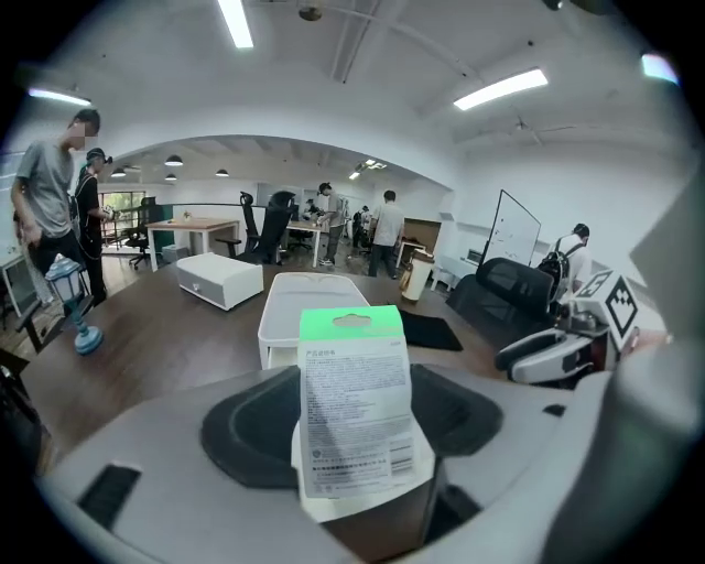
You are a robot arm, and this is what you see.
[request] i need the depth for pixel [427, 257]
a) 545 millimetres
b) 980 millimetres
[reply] a
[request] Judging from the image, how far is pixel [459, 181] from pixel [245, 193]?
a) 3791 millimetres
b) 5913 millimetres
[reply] a
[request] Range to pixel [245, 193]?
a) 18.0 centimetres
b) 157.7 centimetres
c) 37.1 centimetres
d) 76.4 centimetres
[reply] b
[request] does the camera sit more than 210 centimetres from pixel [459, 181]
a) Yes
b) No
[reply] a
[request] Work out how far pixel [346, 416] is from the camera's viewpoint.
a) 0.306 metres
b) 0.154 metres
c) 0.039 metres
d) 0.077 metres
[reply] d
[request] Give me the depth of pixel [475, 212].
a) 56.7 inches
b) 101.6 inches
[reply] b
